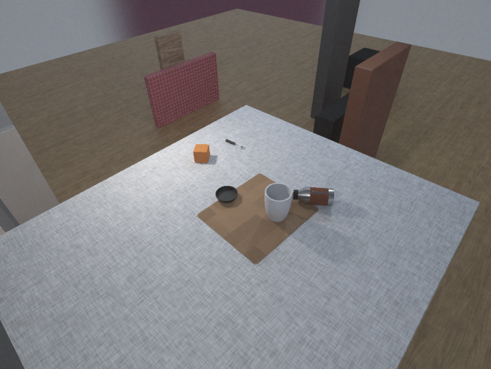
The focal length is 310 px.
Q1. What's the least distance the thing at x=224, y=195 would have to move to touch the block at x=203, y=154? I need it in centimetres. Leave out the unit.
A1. 16

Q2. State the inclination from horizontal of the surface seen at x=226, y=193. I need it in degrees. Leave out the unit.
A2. 1

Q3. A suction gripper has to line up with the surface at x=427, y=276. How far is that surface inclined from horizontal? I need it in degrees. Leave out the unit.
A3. 0

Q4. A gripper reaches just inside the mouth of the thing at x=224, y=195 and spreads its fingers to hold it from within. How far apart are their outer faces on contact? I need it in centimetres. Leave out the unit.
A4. 7

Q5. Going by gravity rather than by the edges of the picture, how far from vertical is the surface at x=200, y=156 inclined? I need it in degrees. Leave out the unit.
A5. 0

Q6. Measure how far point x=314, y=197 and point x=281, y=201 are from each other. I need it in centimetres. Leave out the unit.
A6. 13

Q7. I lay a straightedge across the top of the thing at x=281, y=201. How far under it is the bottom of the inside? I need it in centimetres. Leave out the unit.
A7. 9

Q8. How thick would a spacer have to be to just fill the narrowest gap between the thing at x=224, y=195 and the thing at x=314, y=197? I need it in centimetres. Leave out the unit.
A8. 17

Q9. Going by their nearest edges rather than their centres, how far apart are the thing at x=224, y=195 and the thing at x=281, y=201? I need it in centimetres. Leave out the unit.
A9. 10

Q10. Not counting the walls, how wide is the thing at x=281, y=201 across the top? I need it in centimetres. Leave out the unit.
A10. 7

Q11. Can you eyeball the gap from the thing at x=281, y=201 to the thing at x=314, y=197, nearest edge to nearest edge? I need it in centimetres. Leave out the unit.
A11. 3

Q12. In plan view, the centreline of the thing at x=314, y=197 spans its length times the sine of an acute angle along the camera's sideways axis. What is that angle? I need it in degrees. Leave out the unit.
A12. 82

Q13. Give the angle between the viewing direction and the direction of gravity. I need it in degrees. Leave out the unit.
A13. 49

